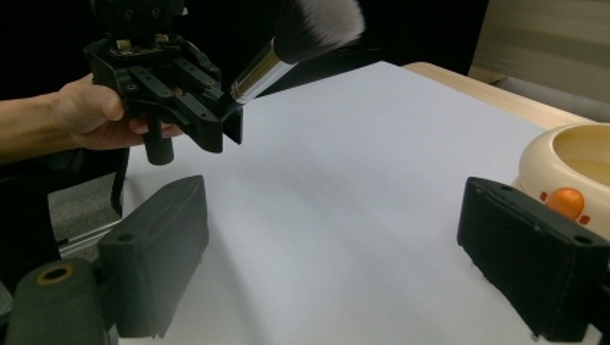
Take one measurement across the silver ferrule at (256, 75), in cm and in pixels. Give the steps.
Actual size ≈ 1.1 cm
Opposite edges: (250, 69), (268, 86)
Size in the image = sqrt((268 - 250)^2 + (86 - 69)^2) = 25 px
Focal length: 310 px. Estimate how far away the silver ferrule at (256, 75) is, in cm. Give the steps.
Depth = focal length * actual size / size in the image = 310 * 1.1 / 25 = 13.6 cm
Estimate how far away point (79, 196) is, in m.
1.49
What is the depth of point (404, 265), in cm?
25.6
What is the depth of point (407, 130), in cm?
41.6
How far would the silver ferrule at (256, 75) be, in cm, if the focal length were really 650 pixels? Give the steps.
Depth = focal length * actual size / size in the image = 650 * 1.1 / 25 = 28.6 cm
